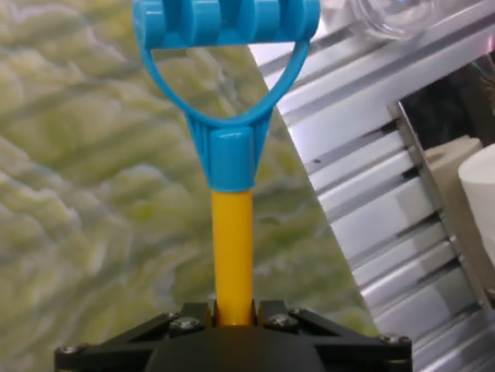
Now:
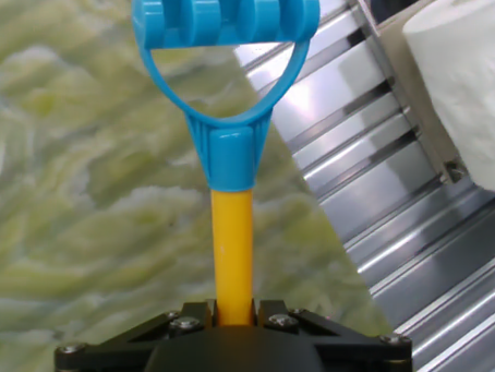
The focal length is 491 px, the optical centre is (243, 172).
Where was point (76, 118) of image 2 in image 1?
[170, 227]
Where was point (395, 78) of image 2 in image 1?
[444, 209]
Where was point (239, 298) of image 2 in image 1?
moved
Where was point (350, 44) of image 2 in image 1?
[406, 178]
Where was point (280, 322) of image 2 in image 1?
on the gripper
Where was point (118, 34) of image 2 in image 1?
hidden
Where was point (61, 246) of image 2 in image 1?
hidden
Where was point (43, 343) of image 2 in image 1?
out of view
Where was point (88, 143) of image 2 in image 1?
[177, 249]
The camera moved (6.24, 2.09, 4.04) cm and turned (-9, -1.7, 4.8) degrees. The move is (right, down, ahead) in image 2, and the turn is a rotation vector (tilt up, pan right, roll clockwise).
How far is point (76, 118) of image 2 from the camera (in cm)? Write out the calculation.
Match in image 1: (170, 227)
Lens distortion: small
Corrected for the turn = (170, 227) rotated by (9, 1.7, -4.8) degrees = (187, 155)
Parallax in x = 187 - 76 = 111 px
Pixels from centre = 187 - 243 = -56 px
Depth = (focal length * move right - pixels from centre * move ahead) / parallax = (491 * 6.24 - (-56) * 4.04) / 111 = (3063.84 - (-226.24)) / 111 = 3290.08 / 111 = 29.6 cm
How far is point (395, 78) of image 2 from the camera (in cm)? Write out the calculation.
Match in image 1: (444, 209)
Lens distortion: small
Corrected for the turn = (444, 209) rotated by (9, 1.7, -4.8) degrees = (461, 114)
Parallax in x = 461 - 395 = 66 px
Pixels from centre = 461 - 243 = 218 px
Depth = (focal length * move right - pixels from centre * move ahead) / parallax = (491 * 6.24 - 218 * 4.04) / 66 = (3063.84 - 880.72) / 66 = 2183.12 / 66 = 33.1 cm
